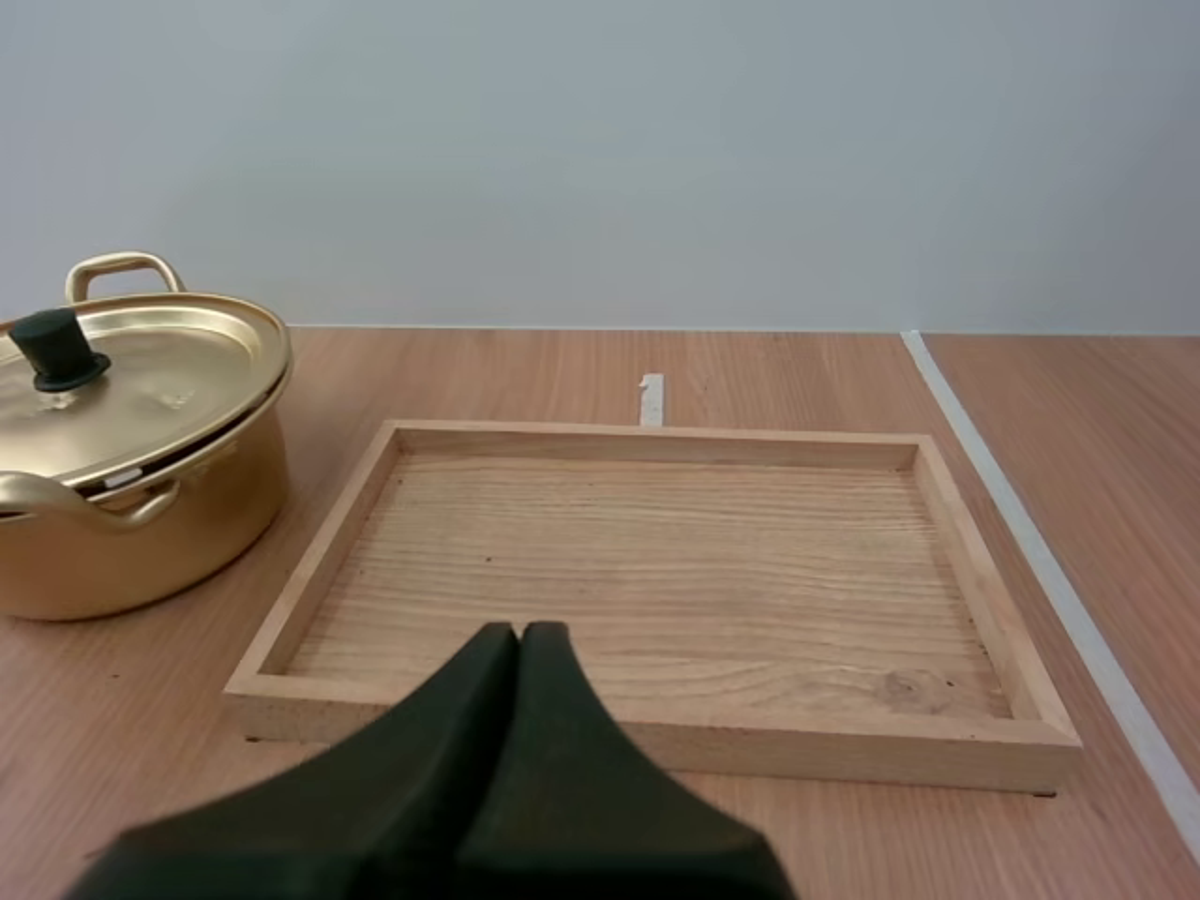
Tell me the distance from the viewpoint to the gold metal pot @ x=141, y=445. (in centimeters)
26.1 centimeters
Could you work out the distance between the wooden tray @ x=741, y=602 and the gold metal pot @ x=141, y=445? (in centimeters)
22.7 centimeters
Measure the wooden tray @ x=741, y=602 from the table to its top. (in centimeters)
2.4 centimeters
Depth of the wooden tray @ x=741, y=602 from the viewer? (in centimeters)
27.7 centimeters
